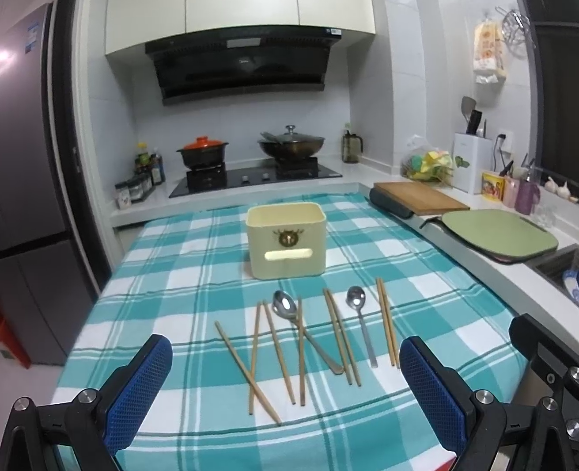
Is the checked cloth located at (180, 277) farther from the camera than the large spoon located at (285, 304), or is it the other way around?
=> checked cloth
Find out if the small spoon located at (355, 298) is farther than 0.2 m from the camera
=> yes
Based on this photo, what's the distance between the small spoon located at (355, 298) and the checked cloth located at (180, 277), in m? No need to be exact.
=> 0.39
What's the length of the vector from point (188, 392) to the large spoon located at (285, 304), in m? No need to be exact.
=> 0.22
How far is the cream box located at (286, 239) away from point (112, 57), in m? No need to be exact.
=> 1.21
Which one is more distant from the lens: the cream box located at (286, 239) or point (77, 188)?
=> point (77, 188)
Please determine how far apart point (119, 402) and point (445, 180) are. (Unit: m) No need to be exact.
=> 1.22
